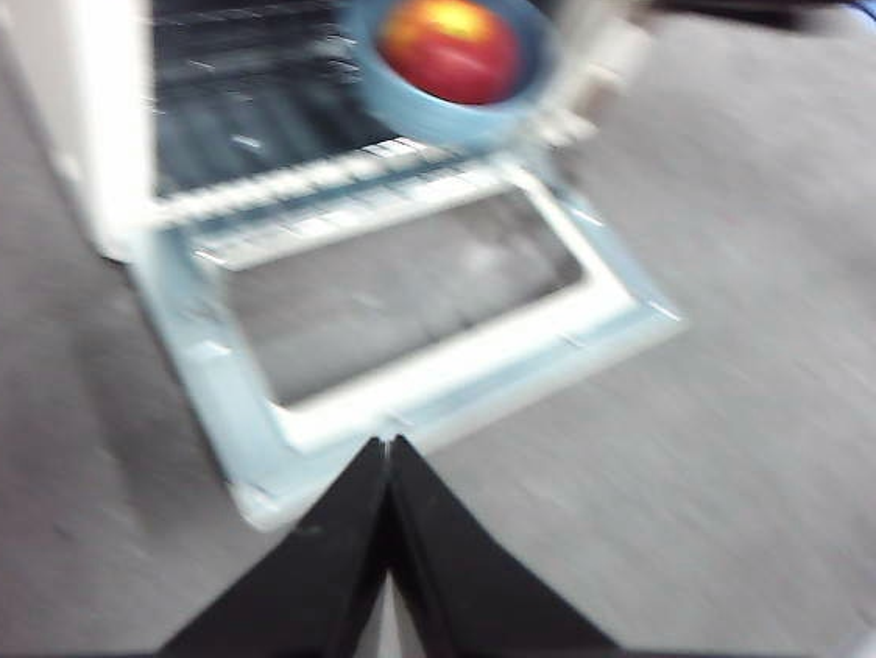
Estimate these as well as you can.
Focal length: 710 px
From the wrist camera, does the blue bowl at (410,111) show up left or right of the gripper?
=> Right.
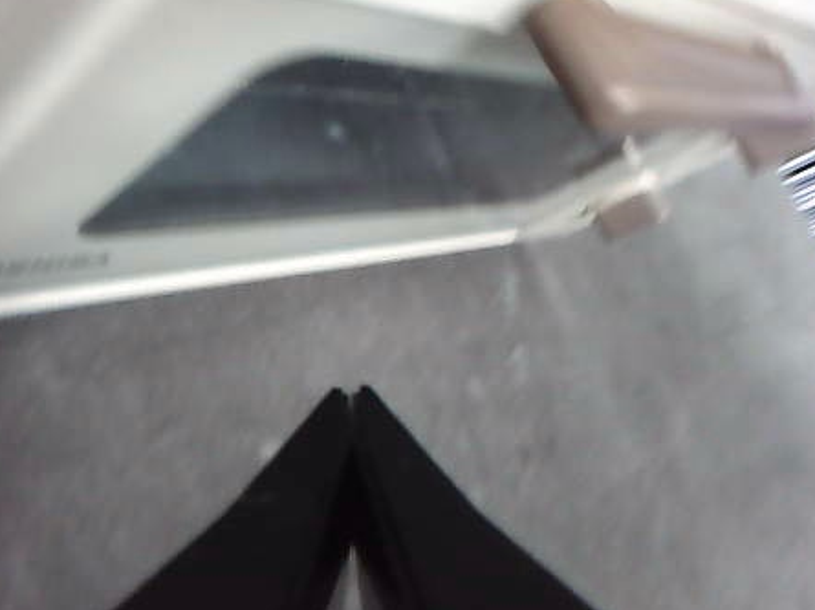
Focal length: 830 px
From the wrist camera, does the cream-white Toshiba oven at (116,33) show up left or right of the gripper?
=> Left.
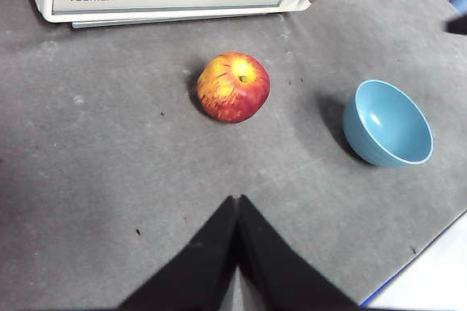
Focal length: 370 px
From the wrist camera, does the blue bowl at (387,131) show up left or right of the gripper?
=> Right.
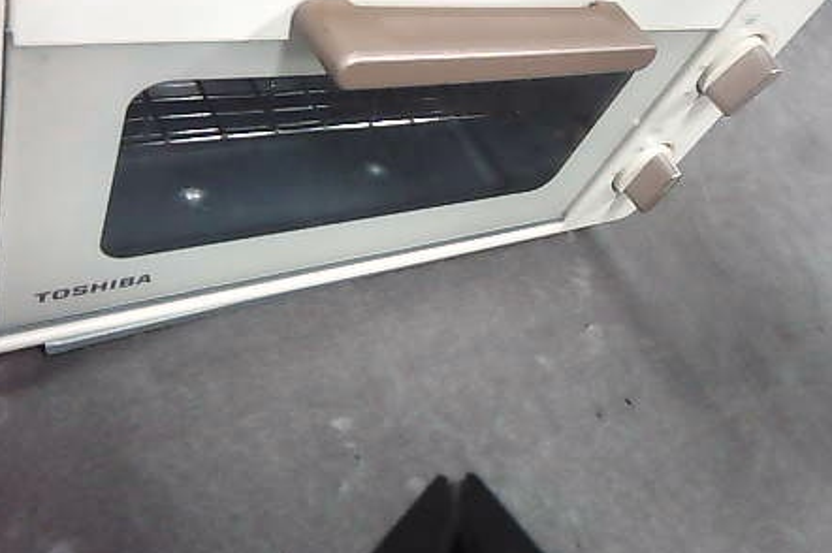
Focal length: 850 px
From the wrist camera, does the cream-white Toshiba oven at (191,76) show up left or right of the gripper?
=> Left.
